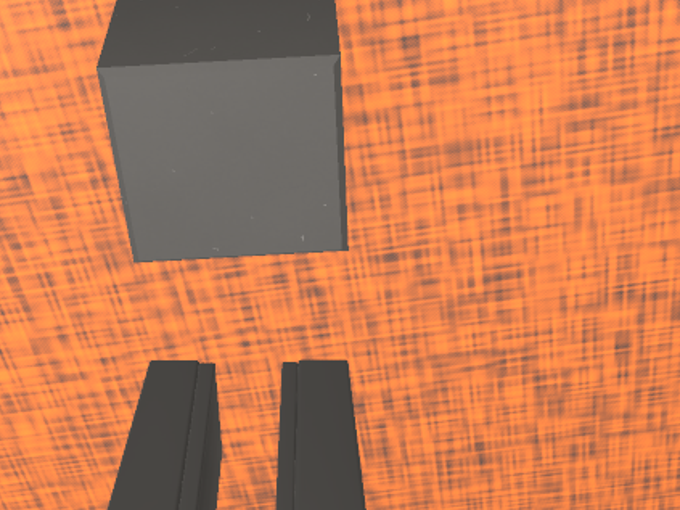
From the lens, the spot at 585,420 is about 281 mm away.
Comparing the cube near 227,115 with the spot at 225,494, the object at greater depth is the spot at 225,494.
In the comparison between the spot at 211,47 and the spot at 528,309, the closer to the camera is the spot at 211,47.
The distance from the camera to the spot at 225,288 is 250 mm.
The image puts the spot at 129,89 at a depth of 174 mm.
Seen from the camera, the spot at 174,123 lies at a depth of 178 mm.
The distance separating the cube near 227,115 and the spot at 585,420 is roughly 149 mm.
